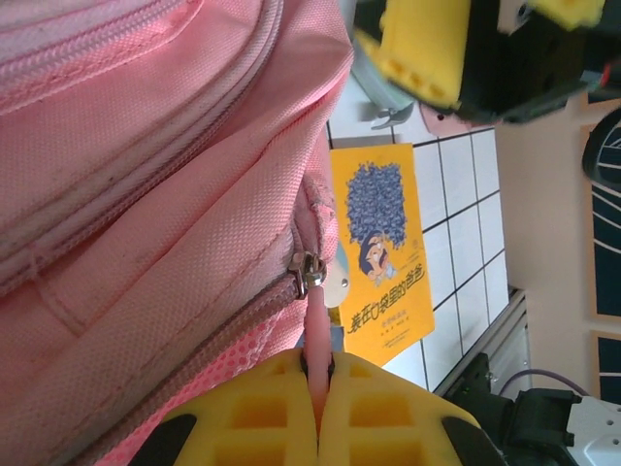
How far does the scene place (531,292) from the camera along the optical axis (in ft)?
2.33

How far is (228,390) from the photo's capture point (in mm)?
72

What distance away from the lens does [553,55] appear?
15.8 centimetres

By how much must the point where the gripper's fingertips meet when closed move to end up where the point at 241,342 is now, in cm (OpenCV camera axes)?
(-2.1, -0.3, 1.9)

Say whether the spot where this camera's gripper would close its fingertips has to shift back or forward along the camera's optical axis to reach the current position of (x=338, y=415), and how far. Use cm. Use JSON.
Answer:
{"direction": "back", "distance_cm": 2.9}

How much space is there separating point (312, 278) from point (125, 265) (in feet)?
0.20

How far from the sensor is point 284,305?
0.12 meters

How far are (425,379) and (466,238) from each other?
0.20m

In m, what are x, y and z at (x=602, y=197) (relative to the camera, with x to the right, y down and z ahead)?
(0.464, -0.060, 0.600)

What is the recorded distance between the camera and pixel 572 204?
627 millimetres

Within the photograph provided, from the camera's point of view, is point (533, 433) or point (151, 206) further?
point (533, 433)

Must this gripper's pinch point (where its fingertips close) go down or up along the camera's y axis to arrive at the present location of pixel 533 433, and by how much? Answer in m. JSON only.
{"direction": "down", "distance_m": 0.181}

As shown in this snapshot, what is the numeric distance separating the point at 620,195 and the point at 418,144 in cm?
38.5

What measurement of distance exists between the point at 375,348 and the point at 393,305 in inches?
1.83

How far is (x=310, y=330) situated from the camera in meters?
0.09

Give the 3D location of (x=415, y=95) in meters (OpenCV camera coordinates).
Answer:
(0.056, -0.073, 0.201)

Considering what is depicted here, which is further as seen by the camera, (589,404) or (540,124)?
(540,124)

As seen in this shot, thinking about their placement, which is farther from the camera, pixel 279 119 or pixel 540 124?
pixel 540 124

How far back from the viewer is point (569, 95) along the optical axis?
0.15m

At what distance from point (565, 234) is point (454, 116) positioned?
1.869 ft

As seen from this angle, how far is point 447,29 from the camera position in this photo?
0.601 feet

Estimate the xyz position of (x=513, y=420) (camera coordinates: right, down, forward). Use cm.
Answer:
(23.7, 21.4, 43.9)

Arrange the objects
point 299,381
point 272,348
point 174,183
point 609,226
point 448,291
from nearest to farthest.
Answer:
point 299,381 < point 272,348 < point 174,183 < point 448,291 < point 609,226

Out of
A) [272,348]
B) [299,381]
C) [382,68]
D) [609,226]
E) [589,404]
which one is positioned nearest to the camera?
[299,381]

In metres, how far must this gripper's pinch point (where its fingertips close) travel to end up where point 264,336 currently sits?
0.03

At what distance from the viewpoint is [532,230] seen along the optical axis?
2.222 feet

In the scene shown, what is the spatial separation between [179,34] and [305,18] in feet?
0.17
